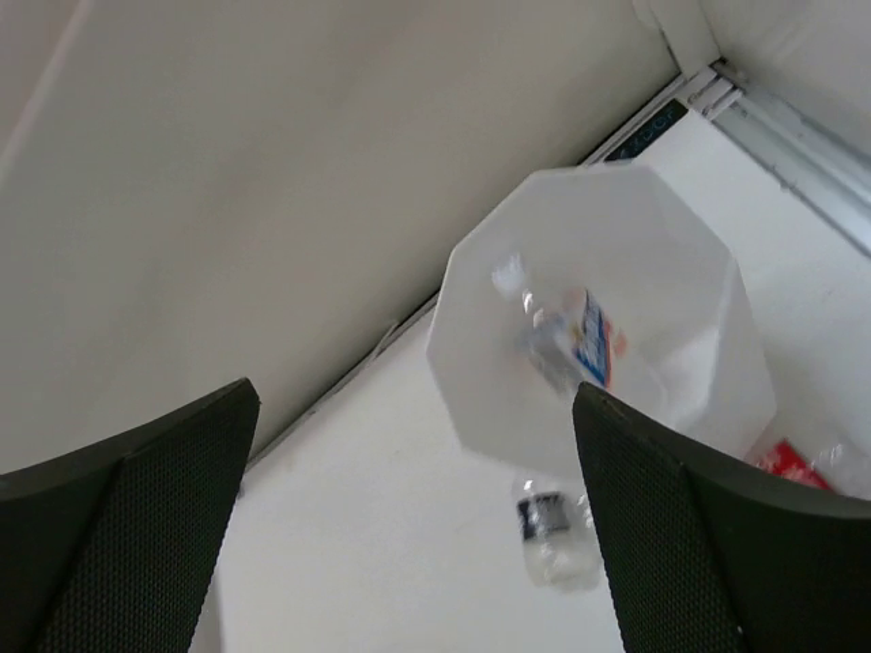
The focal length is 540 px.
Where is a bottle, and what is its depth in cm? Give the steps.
Location: (569, 340)
Edge pixels: (540, 373), (606, 317)
Apparent size = sqrt((606 - 540)^2 + (373 - 317)^2) = 87 px
True size: about 7.3 cm
Depth = focal length * true size / apparent size = 540 * 7.3 / 87 = 45.3 cm
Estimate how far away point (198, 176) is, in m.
0.571
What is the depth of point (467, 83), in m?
0.595
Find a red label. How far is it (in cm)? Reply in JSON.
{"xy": [781, 461], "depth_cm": 43.5}
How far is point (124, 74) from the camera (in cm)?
47.6
